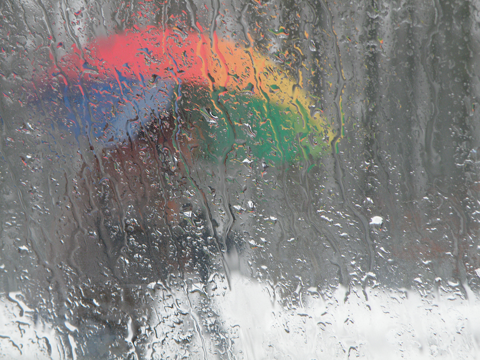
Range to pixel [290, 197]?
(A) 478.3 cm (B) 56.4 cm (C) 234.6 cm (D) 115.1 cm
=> D
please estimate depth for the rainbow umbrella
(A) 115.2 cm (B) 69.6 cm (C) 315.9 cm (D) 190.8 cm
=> A
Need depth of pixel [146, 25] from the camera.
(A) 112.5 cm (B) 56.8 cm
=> A
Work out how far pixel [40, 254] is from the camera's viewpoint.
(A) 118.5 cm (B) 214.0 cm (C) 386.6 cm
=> A
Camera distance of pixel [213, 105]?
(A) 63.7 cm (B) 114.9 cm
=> B
